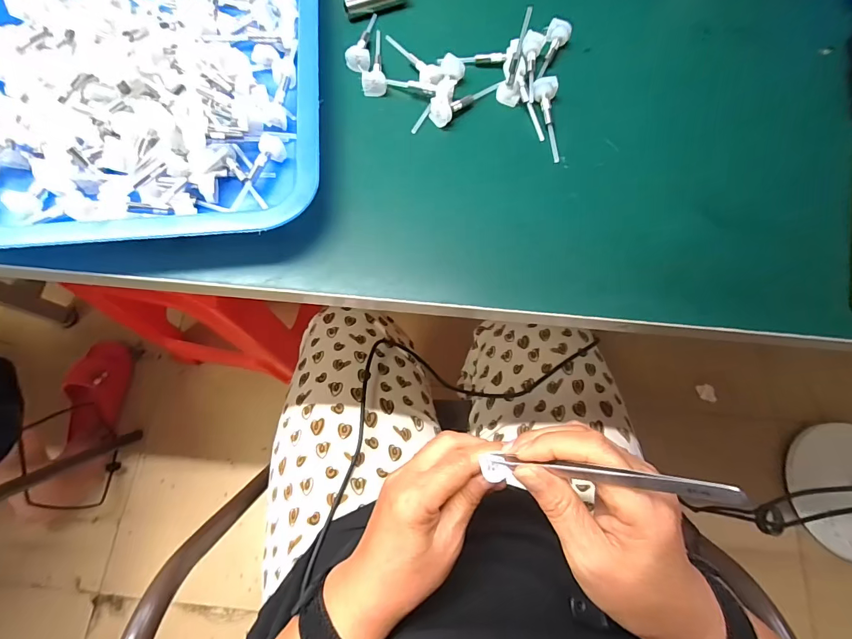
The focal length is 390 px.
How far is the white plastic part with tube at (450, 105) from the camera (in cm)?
29.7
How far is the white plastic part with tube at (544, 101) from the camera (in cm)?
29.3
